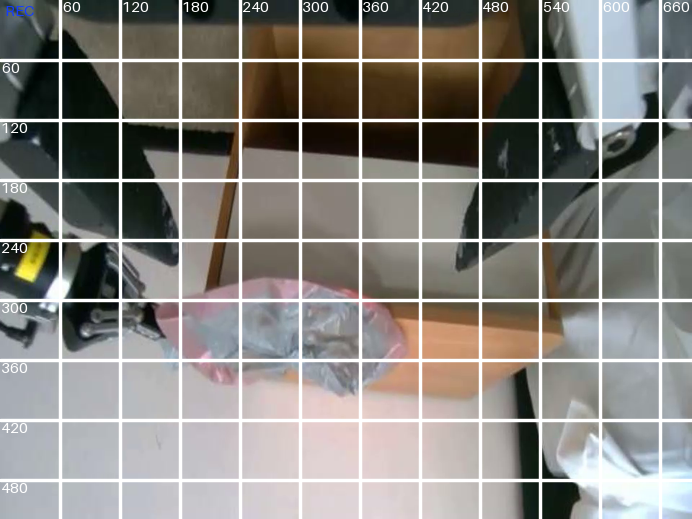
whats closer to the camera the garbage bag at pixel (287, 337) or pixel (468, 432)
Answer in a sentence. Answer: In the depth comparison of the garbage bag at pixel (287, 337) and pixel (468, 432), the closer one is the garbage bag at pixel (287, 337).
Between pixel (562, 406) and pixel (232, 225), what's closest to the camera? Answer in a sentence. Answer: Looking at pixel (562, 406) and pixel (232, 225), the camera sits closer to pixel (232, 225).
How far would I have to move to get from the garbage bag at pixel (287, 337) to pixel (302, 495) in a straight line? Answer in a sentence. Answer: Between the garbage bag at pixel (287, 337) and pixel (302, 495), the distance is 33.3 cm.
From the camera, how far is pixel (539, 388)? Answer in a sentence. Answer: In camera coordinates, pixel (539, 388) has a depth of 55.4 cm.
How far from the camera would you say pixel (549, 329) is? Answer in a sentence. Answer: The scene depth at pixel (549, 329) is 35.2 cm.
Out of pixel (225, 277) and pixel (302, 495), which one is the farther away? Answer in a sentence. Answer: Checking pixel (225, 277) against pixel (302, 495), the farther from the camera turns out to be pixel (302, 495).
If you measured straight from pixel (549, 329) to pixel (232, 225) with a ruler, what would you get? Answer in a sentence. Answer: A straight line from pixel (549, 329) to pixel (232, 225) would be 34.9 cm long.
